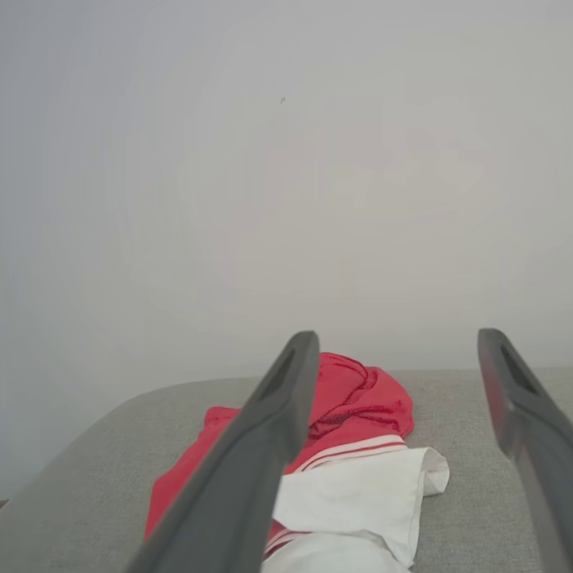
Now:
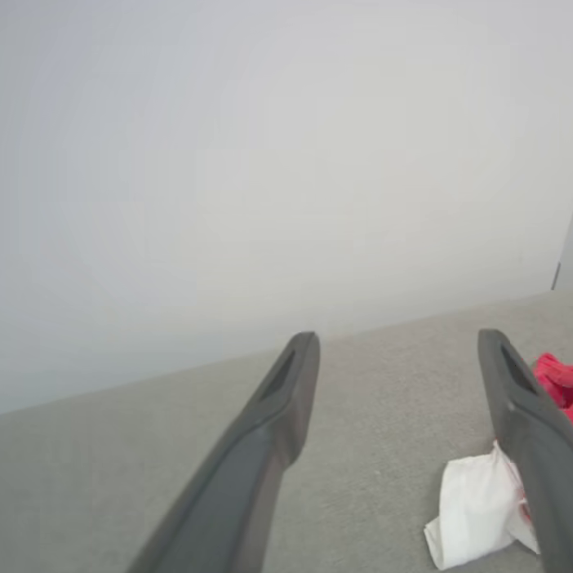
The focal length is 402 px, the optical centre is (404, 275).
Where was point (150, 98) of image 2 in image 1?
[345, 146]
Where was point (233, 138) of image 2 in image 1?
[400, 175]
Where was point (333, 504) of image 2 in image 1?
[455, 451]
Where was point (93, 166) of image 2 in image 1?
[302, 195]
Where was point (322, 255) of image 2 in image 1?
[464, 280]
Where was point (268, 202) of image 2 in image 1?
[422, 229]
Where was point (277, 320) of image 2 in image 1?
[421, 339]
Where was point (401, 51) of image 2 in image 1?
[541, 99]
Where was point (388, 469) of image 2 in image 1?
hidden
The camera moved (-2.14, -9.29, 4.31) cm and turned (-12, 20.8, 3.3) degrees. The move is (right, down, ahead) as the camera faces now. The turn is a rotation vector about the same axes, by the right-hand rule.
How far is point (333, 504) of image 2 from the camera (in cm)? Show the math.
In image 1: (455, 451)
Lens distortion: small
Corrected for the turn = (455, 451) rotated by (12, -20.8, -3.3) degrees = (315, 360)
Disparity in y = 360 − 504 = -144 px
Pixels from centre = 360 − 275 = 85 px
Depth = (focal length × move down − pixels from centre × move ahead) / disparity = (402 × (-9.29) − 85 × 4.31) / (-144) = (-3734.58 − 366.35) / (-144) = -4100.93 / (-144) = 28.5 cm
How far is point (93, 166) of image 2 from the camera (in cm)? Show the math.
In image 1: (302, 195)
Lens distortion: too large to triangulate
Depth by eye ≈ 39.7 cm
